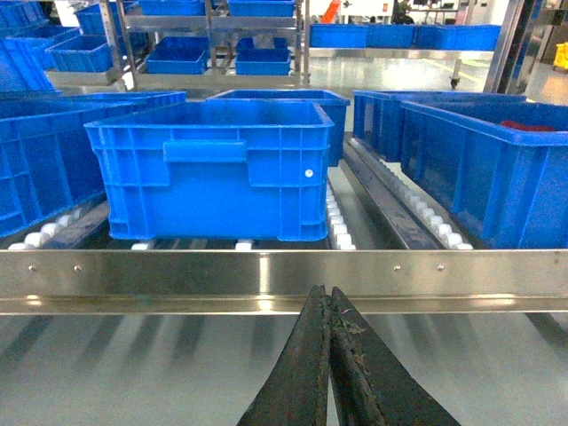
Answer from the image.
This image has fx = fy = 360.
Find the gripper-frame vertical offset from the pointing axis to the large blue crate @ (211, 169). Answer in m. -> Shift 0.101 meters down.
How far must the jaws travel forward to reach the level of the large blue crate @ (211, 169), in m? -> Around 0.351 meters forward.
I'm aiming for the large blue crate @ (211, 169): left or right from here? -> The answer is left.
